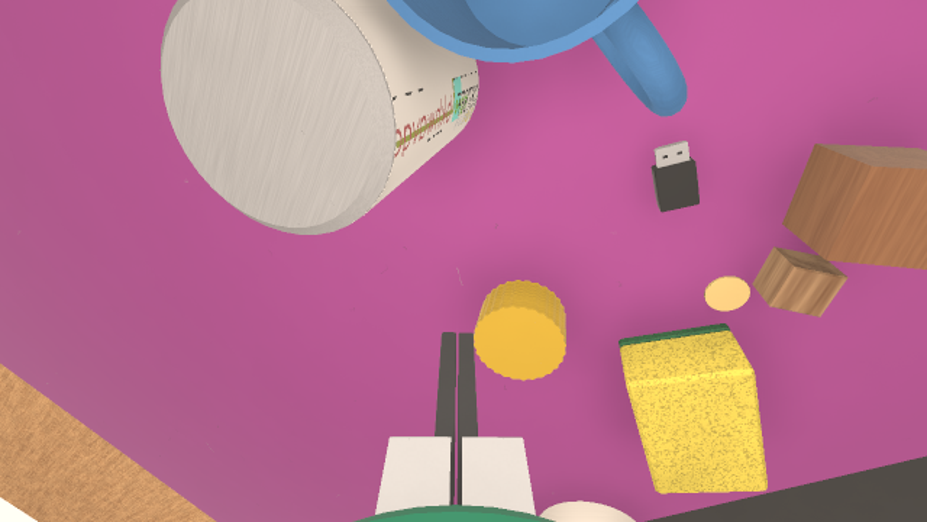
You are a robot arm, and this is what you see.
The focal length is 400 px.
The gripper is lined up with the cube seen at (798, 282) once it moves 160 mm to the right and 6 mm up.
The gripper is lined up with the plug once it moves 104 mm to the right and 49 mm up.
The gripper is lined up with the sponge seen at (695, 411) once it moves 127 mm to the right and 68 mm down.
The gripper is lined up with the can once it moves 35 mm to the left and 90 mm up.
